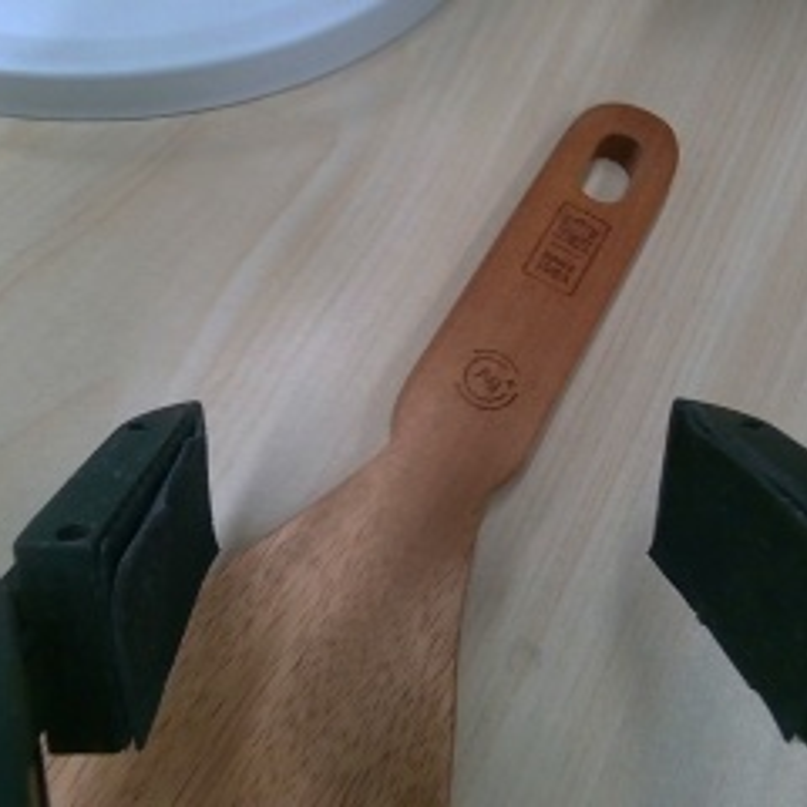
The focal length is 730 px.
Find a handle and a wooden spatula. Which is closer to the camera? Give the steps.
Handle: at (499, 361), depth ~ 13.3 cm
Wooden spatula: at (311, 694), depth ~ 11.3 cm
Comparison: 11.3 < 13.3
Closer: wooden spatula
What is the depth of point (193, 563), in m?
0.09
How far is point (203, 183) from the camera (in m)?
0.15
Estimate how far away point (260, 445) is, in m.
0.13
